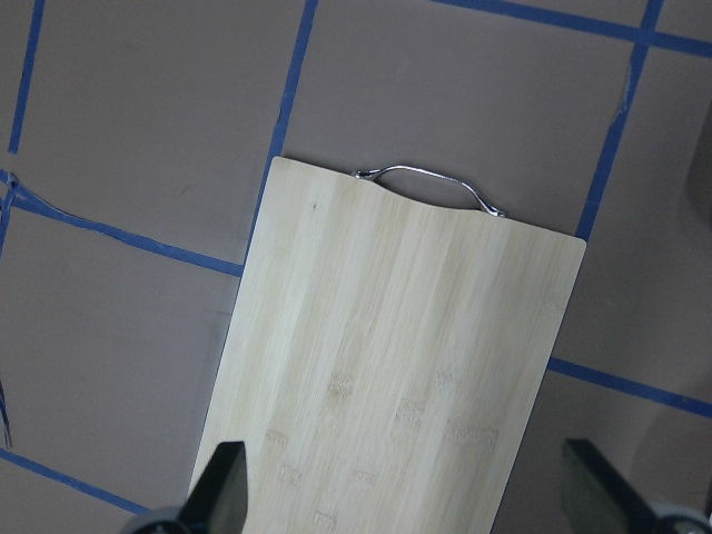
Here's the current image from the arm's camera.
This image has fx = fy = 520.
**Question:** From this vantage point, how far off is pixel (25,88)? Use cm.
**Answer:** 45.2

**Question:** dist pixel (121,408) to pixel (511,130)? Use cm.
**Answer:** 40.1

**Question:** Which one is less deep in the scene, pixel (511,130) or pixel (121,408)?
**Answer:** pixel (511,130)

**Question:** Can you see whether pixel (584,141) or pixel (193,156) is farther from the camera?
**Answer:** pixel (193,156)

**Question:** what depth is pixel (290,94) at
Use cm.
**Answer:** 40.5

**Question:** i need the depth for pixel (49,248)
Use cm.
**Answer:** 46.0

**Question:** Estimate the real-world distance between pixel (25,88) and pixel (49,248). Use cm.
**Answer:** 14.2

